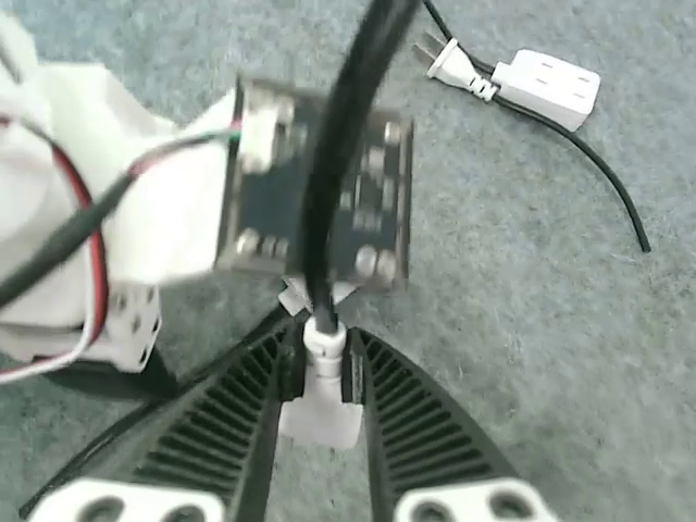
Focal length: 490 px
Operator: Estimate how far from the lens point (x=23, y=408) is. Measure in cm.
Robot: 19.9 cm
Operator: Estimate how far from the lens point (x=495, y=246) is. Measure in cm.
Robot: 26.4 cm
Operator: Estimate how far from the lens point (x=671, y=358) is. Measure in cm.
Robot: 26.4 cm
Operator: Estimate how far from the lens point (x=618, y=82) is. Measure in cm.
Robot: 32.1 cm
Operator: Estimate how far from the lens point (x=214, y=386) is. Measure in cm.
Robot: 10.1 cm
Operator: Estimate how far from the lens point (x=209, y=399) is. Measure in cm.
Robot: 9.7 cm
